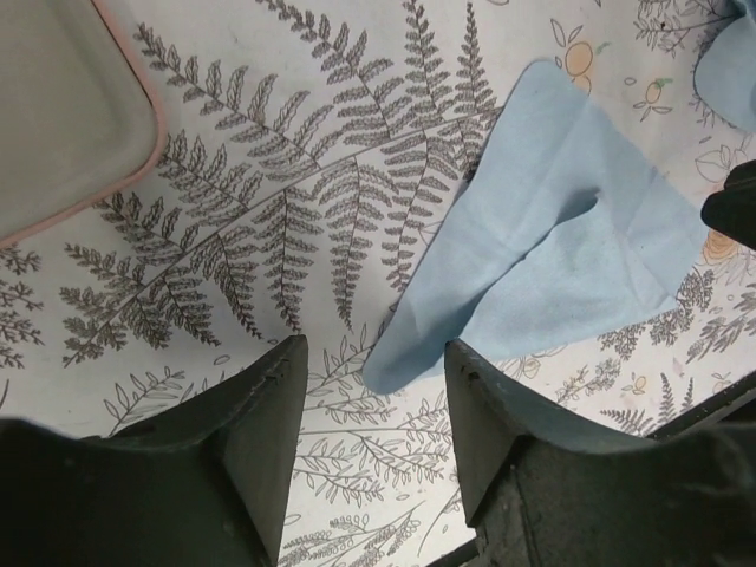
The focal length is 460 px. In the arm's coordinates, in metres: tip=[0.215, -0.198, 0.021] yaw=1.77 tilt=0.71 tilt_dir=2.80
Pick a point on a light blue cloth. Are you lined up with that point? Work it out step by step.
Light blue cloth: pixel (568, 242)
Where the gripper would land if it went straight down: (358, 334)
Error right in the picture ≈ 0.091 m
Error up in the picture ≈ 0.027 m
Picture right, in the arm's axes = (cos(yaw), sin(yaw)) = (cos(1.77), sin(1.77)) = (-0.198, 0.980)
Picture up, in the arm's axes = (-sin(yaw), cos(yaw)) = (-0.980, -0.198)
Move = error right × picture right + error up × picture up = 0.091 × (-0.198, 0.980) + 0.027 × (-0.980, -0.198) = (-0.044, 0.084) m
Goal = tip + move = (0.215, -0.198) + (-0.044, 0.084) = (0.171, -0.114) m
Distance to move = √((-0.044)² + 0.084²) = 0.095 m
Lined up (within 0.02 m)? 0.095 ≥ 0.02, so no
